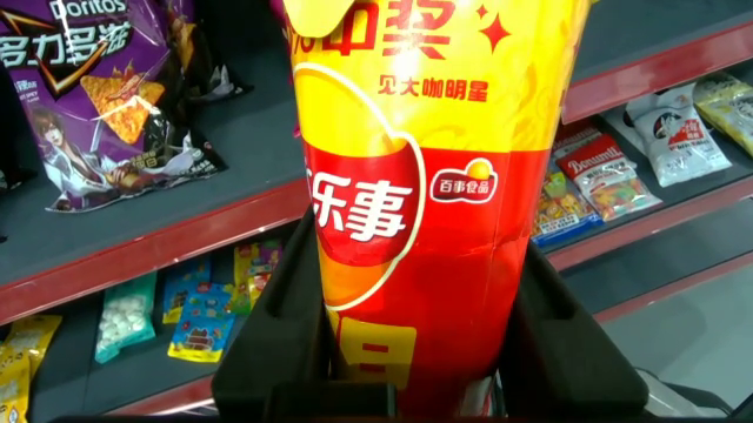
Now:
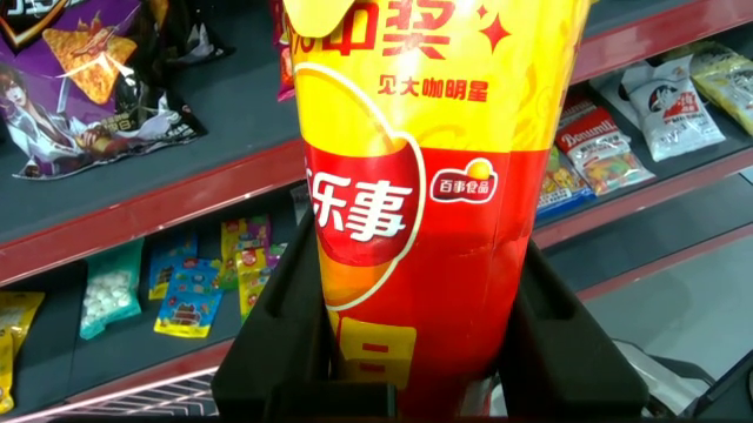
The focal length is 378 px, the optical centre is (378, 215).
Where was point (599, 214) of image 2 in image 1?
[608, 239]
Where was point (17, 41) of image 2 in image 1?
[57, 88]
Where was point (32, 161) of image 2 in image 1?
[64, 196]
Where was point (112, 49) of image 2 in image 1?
[143, 94]
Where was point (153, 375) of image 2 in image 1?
[165, 400]
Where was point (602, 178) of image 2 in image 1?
[610, 203]
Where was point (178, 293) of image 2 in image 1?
[191, 317]
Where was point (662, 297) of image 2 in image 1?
[676, 322]
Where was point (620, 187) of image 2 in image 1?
[628, 213]
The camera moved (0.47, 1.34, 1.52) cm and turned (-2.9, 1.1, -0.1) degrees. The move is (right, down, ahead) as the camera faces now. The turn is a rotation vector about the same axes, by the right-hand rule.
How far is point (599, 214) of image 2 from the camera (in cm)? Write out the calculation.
Match in image 1: (608, 239)
Lens distortion: small
Corrected for the turn = (608, 239) rotated by (2.9, -1.1, 0.1) degrees = (598, 220)
Parallax in y = 220 − 214 = 6 px, too small to triangulate
Depth by eye ≈ 74.0 cm
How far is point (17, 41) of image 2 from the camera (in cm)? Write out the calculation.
Match in image 1: (57, 88)
Lens distortion: small
Corrected for the turn = (57, 88) rotated by (2.9, -1.1, 0.1) degrees = (38, 63)
Parallax in y = 63 − 41 = 22 px
Pixels from centre = 63 − 215 = -152 px
Depth = (focal length × move down − pixels from centre × move ahead) ÷ parallax = (378 × 1.34 − (-152) × 1.52) ÷ 22 = (506.52 − (-231.04)) ÷ 22 = 737.56 ÷ 22 = 33.5 cm
